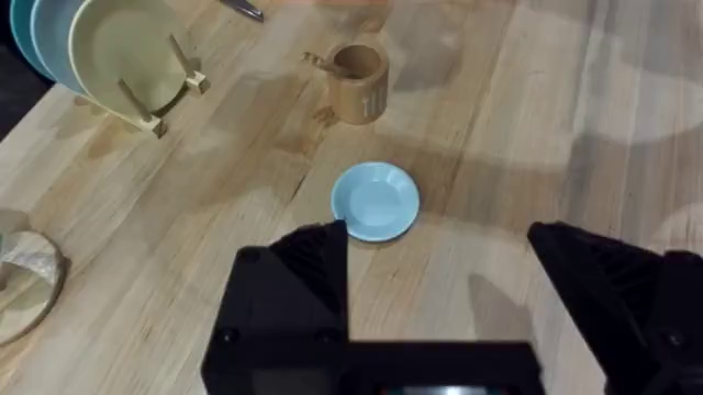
Query: Verify: width of the blue plate seen at (375, 191) > 30 millimeters? Write 1 for yes and 0 for no.
Result: 1
Query: I need the width of the wooden container seen at (359, 58).
Result: 55 millimeters.
